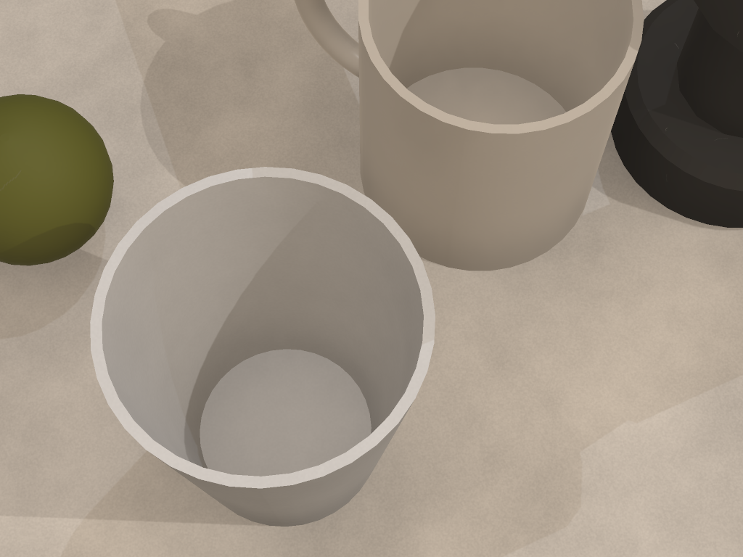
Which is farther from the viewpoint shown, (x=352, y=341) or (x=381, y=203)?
(x=381, y=203)

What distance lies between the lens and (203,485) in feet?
1.09

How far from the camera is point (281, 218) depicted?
364 mm

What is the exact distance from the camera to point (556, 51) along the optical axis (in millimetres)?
446

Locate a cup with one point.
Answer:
(265, 339)

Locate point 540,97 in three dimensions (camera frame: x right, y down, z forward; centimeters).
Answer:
(6.2, -6.6, 47.0)

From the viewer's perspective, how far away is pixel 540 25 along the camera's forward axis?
1.444 feet

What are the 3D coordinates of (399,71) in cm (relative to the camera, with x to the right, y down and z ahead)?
(1.0, -7.3, 45.6)

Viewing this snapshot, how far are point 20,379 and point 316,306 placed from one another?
10.7 cm

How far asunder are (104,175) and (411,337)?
0.434 ft

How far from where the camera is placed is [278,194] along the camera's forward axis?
1.160 ft

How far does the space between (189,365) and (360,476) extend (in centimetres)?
7.2

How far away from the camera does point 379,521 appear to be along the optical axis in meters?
0.41

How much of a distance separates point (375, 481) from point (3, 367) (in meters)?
0.13

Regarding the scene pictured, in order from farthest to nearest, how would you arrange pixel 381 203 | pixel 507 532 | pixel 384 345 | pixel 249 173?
pixel 381 203 → pixel 507 532 → pixel 384 345 → pixel 249 173

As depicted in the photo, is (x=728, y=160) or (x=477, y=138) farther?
(x=728, y=160)

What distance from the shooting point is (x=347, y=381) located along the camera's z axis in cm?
42.6

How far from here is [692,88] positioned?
1.398ft
